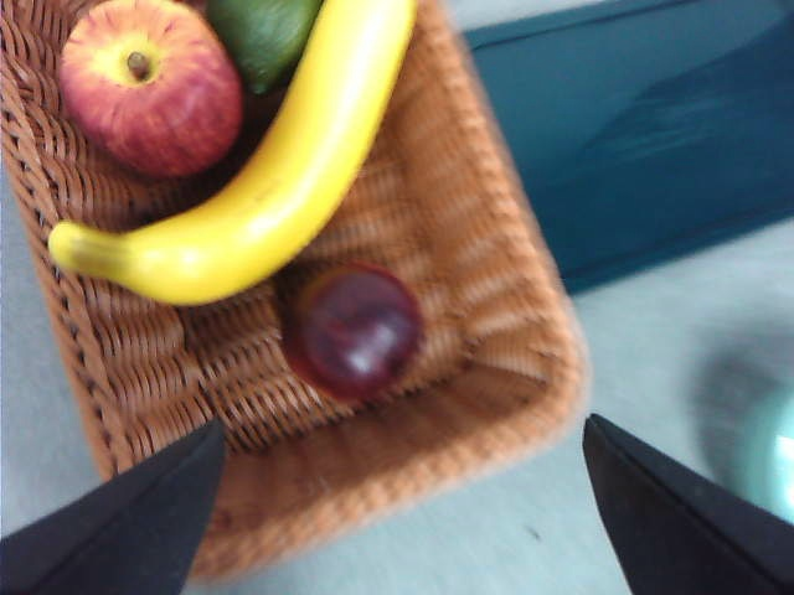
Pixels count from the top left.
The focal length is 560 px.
Q: Which horizontal and vertical shift centers the end effector on the green fruit at (262, 30) in centimetres?
A: Left 6.5 cm / up 9.4 cm.
Q: If you want to line up with the plum at (356, 330), is it a left or a right move?
A: Left.
Q: How much distance separates the camera from the red apple at (150, 87) in centimetres?
A: Approximately 21.9 cm.
Q: In its own camera frame, must the tool tip rise or drop to point straight at the red apple at (150, 87)?
A: Up.
Q: Distance between end-effector fingertips and the wicker basket at (496, 311) in centimetres?
A: Approximately 15.4 cm.
Q: gripper to the yellow banana at (262, 200) move?? left right up down fwd back
(in centimetres)
A: Left 6.3 cm / up 2.6 cm / forward 13.6 cm.
Q: Work out how far left or right the red apple at (150, 87) is from the claw. (in centimetres)
A: Left 10.0 cm.
Q: Determine if the end effector, advanced 9.2 cm along its pointing direction, would still be short of the green fruit at (262, 30).
A: Yes.
